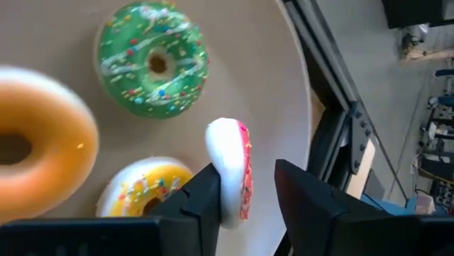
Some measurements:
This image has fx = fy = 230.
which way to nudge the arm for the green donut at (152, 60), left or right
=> The green donut at (152, 60) is positioned to the gripper's left.
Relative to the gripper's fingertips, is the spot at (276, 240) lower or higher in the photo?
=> The spot at (276, 240) is lower in the photo.
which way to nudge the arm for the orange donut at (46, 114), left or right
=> The orange donut at (46, 114) is positioned to the gripper's left.
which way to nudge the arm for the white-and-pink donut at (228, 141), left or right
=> The white-and-pink donut at (228, 141) is positioned to the gripper's left.
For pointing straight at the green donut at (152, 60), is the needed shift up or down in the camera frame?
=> In my own camera frame, to point at the green donut at (152, 60) I have to go up.
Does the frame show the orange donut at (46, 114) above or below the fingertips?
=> In the frame, the orange donut at (46, 114) is above the fingertips.
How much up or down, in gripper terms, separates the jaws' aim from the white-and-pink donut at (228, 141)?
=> In the tool frame, the up-or-down offset from the tool line to the white-and-pink donut at (228, 141) is 20 mm up.
